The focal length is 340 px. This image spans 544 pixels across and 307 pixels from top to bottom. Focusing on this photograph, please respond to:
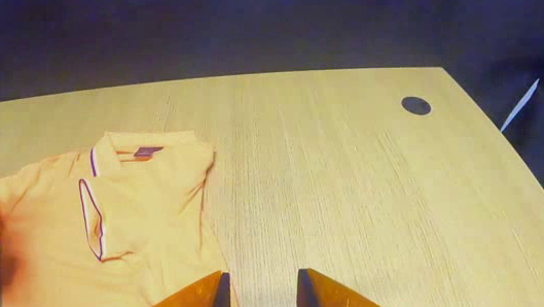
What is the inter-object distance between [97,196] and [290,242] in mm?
257

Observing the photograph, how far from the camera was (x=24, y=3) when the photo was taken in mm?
460

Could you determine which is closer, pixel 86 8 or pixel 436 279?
pixel 436 279

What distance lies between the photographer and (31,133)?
1.661 ft

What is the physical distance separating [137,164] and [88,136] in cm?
14.6

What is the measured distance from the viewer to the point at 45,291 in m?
0.26

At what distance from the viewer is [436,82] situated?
60.8 cm

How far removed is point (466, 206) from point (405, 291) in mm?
155

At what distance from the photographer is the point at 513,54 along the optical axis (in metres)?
0.56

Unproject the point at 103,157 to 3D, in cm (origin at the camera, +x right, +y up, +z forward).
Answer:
(-25.6, -0.9, 45.7)

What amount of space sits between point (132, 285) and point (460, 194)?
39.5 cm

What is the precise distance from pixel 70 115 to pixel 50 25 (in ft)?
0.74

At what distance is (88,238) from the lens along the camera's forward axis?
32.7 cm

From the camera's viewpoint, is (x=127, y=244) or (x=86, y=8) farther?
(x=86, y=8)

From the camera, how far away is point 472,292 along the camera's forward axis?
265 mm

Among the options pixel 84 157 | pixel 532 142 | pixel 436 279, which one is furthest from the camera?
pixel 532 142

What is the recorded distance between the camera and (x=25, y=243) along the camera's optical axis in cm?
31.2

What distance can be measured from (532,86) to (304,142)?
0.61 meters

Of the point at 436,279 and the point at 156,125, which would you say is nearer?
the point at 436,279

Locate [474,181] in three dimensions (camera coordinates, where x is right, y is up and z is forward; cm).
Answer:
(27.5, -4.7, 38.7)

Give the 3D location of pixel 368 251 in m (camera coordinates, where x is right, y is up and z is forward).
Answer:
(0.100, -0.116, 0.318)

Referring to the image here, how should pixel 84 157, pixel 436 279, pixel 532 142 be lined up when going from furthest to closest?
pixel 532 142
pixel 84 157
pixel 436 279

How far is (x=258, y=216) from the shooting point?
0.36 metres
